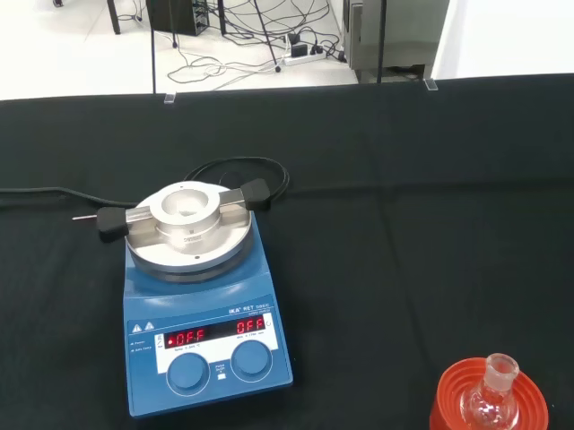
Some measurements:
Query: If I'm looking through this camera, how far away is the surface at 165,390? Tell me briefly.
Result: Somewhere near 0.53 metres.
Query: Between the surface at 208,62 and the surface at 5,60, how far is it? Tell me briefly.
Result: 1.06 metres or so.
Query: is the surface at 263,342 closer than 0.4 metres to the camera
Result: no
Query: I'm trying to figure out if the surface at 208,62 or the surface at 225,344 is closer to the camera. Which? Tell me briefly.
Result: It looks like the surface at 225,344 is nearer.
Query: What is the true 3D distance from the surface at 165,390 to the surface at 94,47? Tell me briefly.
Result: They're about 2.85 metres apart.
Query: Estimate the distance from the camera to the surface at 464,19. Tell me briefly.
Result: Around 2.13 metres.
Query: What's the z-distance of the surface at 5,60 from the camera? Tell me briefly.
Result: About 2.89 metres.
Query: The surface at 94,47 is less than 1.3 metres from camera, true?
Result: no
